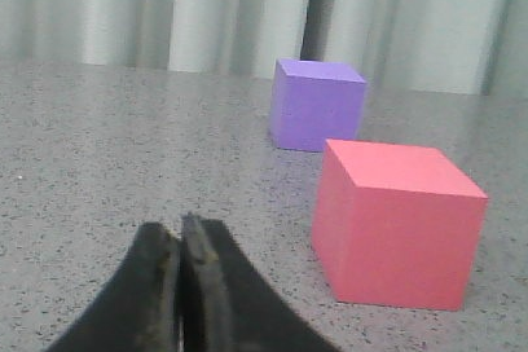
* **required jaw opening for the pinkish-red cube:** 8 cm
